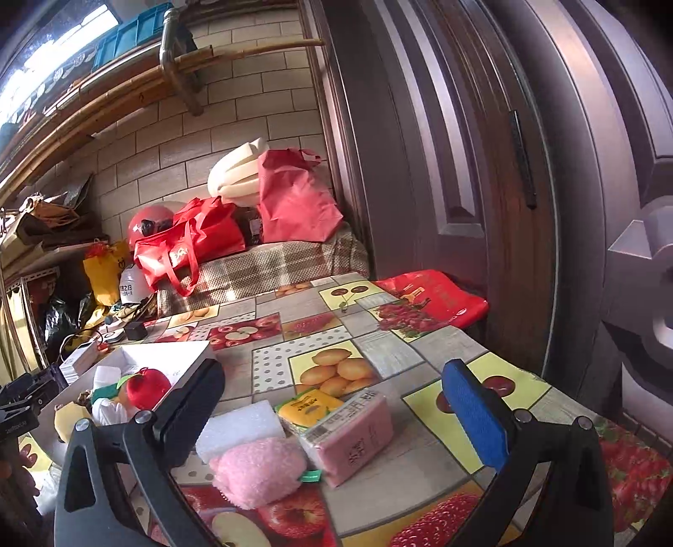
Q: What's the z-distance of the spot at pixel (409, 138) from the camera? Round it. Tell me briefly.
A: The spot at pixel (409, 138) appears at a camera distance of 74cm.
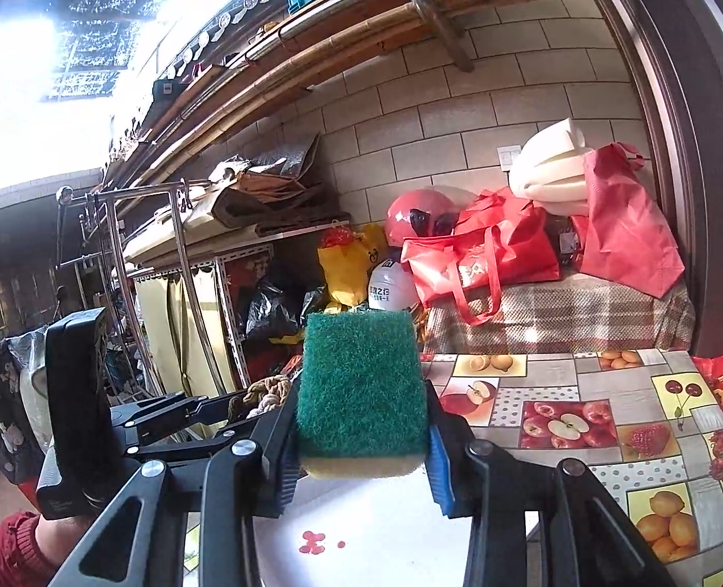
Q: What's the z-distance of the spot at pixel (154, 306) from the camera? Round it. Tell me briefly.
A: The spot at pixel (154, 306) appears at a camera distance of 151cm.
